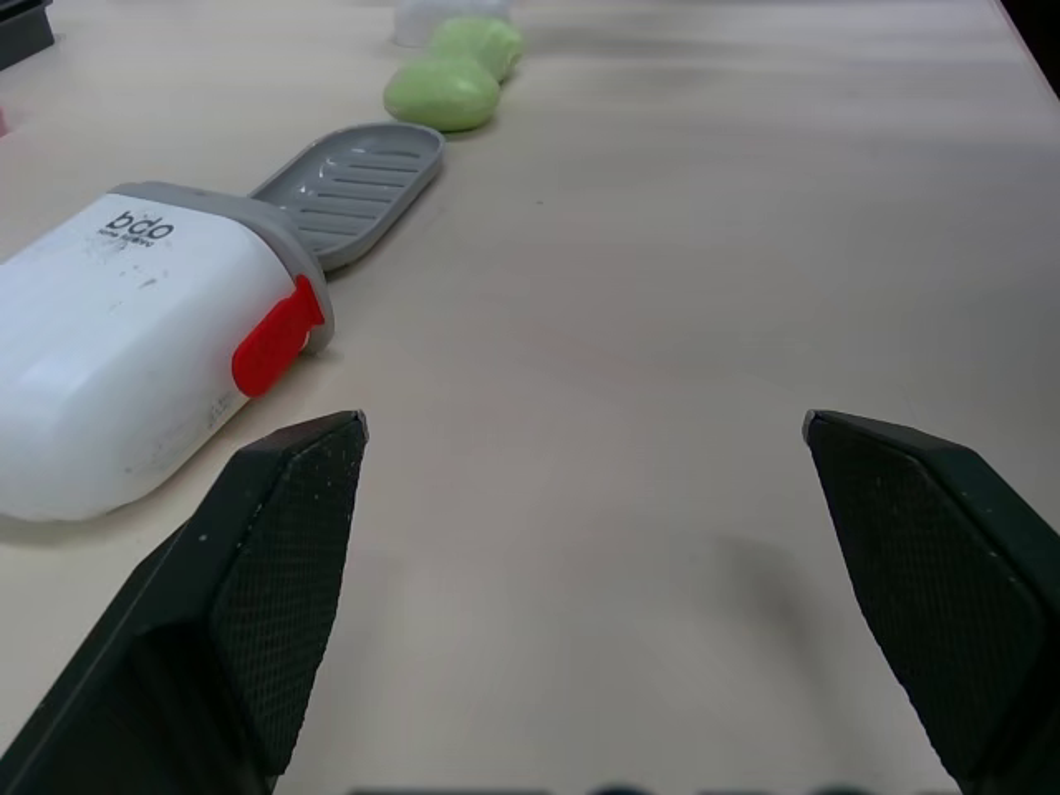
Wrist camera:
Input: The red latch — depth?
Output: 14.3 cm
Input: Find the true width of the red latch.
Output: 1.1 cm
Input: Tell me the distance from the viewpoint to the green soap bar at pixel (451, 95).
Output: 25.7 cm
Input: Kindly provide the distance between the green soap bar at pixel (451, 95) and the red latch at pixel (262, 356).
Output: 16.1 cm
